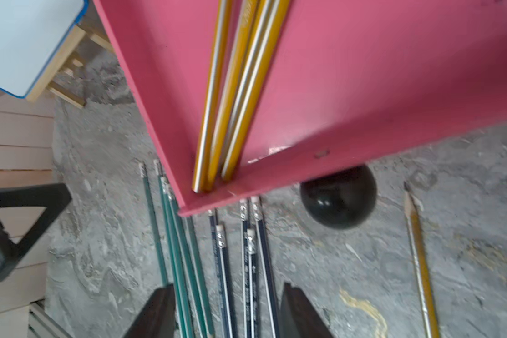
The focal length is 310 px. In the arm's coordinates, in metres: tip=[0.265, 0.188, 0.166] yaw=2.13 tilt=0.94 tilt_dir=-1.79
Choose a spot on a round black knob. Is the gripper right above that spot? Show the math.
Round black knob: pixel (337, 196)
Where the gripper would land: (395, 235)
Error right in the picture ≈ 0.014 m (measured parallel to the ground, though from here the point appears left of the landing spot)
Error up in the picture ≈ 0.029 m
Picture right, in the arm's axes = (cos(yaw), sin(yaw)) = (cos(2.13), sin(2.13)) = (-0.531, 0.848)
Picture up, in the arm's axes = (-sin(yaw), cos(yaw)) = (-0.848, -0.531)
Move = error right * picture right + error up * picture up = 0.014 * (-0.531, 0.848) + 0.029 * (-0.848, -0.531) = (-0.032, -0.004) m
Goal = tip + move = (0.265, 0.188) + (-0.032, -0.004) = (0.233, 0.184) m
Length of the move = sqrt((-0.032)^2 + (-0.004)^2) = 0.032 m
Lined up (within 0.02 m)? 0.032 >= 0.02, so no
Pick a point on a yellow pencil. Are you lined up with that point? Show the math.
Yellow pencil: pixel (236, 46)
Where the gripper would land: (395, 235)
Error right in the picture ≈ -0.031 m
Error up in the picture ≈ 0.097 m
Picture right, in the arm's axes = (cos(yaw), sin(yaw)) = (cos(2.13), sin(2.13)) = (-0.531, 0.848)
Picture up, in the arm's axes = (-sin(yaw), cos(yaw)) = (-0.848, -0.531)
Move = error right * picture right + error up * picture up = -0.031 * (-0.531, 0.848) + 0.097 * (-0.848, -0.531) = (-0.066, -0.078) m
Goal = tip + move = (0.265, 0.188) + (-0.066, -0.078) = (0.199, 0.110) m
Length of the move = sqrt((-0.066)^2 + (-0.078)^2) = 0.102 m
Lined up (within 0.02 m)? 0.102 >= 0.02, so no
